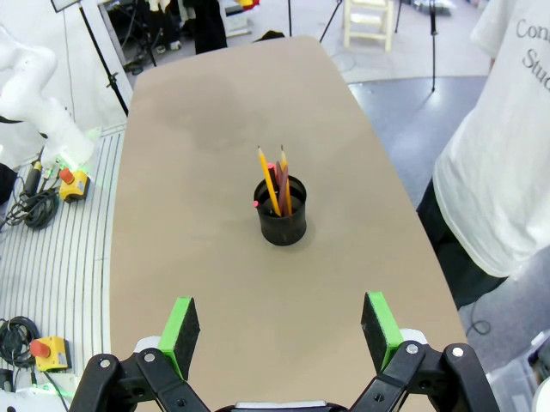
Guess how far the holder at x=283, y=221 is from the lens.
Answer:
The depth is 47.6 centimetres.
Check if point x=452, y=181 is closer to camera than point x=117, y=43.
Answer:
Yes.
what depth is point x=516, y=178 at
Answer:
Point x=516, y=178 sits about 44.4 centimetres away.
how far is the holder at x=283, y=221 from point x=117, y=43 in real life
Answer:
Straight line: 311.4 centimetres.
